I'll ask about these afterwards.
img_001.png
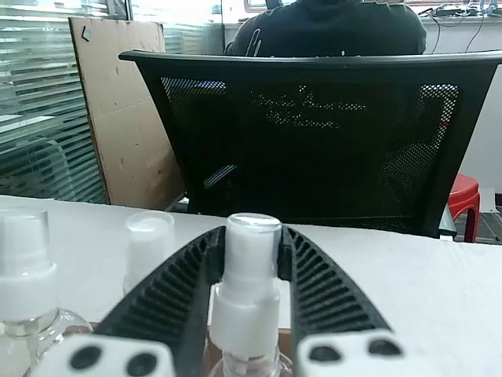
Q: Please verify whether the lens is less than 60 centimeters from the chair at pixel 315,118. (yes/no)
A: yes
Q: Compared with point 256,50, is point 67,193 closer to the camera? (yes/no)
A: no
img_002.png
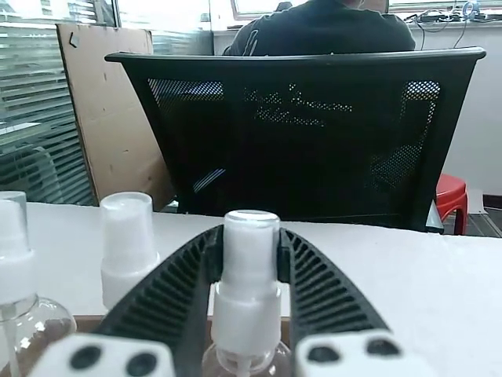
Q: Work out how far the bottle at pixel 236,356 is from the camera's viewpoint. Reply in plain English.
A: The bottle at pixel 236,356 appears at a camera distance of 13.4 centimeters.
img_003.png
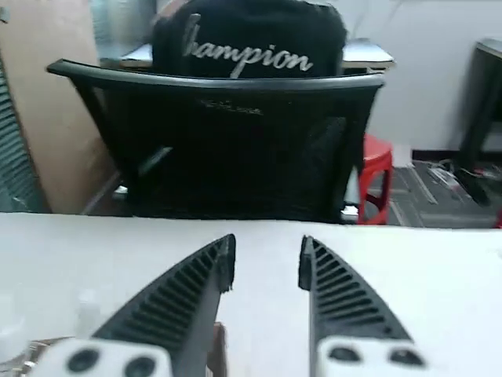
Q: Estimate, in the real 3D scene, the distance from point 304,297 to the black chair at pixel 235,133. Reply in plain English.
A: The real-world distance between point 304,297 and the black chair at pixel 235,133 is approximately 26.7 centimeters.
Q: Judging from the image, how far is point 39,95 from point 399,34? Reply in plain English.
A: Taking depth into account, point 39,95 and point 399,34 are 160.4 centimeters apart.
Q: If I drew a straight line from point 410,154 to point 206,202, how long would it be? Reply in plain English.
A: As the crow flies, point 410,154 to point 206,202 is 171.6 centimeters.
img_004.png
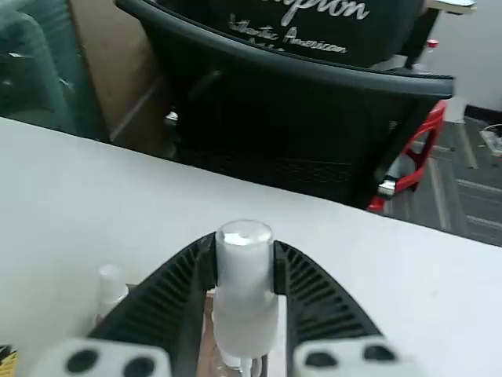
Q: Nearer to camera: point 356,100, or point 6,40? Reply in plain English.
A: Checking point 356,100 against point 6,40, the one with less depth is point 356,100.
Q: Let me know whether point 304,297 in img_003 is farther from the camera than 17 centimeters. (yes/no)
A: yes
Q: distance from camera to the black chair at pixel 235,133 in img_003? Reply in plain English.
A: Along the camera's viewing axis, the black chair at pixel 235,133 in img_003 is 53.4 centimeters out.
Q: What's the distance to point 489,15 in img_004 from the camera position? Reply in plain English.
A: Point 489,15 in img_004 is at a depth of 163.9 centimeters.
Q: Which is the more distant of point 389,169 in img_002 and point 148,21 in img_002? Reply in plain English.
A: Between point 389,169 in img_002 and point 148,21 in img_002, the greater distance from the camera belongs to point 148,21 in img_002.
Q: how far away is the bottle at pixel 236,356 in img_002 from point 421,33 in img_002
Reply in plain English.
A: The Euclidean distance from point 421,33 in img_002 to the bottle at pixel 236,356 in img_002 measures 191.3 centimeters.
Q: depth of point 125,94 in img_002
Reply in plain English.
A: Judging by eye, point 125,94 in img_002 is 122.1 centimeters from the camera.
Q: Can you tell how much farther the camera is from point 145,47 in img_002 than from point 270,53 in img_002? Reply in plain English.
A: Along the optical axis, point 145,47 in img_002 is offset behind point 270,53 in img_002 by 61.8 centimeters.
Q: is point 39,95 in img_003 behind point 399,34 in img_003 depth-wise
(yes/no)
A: no
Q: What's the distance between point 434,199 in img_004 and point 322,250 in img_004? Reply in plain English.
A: The distance separating point 434,199 in img_004 and point 322,250 in img_004 is roughly 127.5 centimeters.
